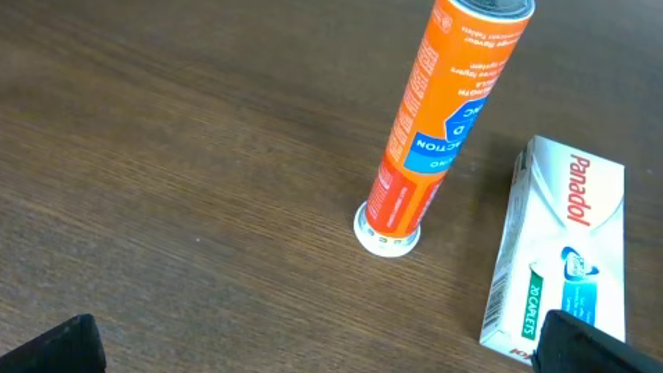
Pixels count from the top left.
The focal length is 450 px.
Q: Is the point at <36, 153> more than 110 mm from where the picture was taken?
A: yes
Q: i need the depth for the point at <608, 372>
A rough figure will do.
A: 74 mm
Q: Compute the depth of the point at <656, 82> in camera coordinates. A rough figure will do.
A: 343 mm
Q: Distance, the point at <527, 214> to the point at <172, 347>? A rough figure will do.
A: 178 mm
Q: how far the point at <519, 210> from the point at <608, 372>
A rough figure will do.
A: 171 mm
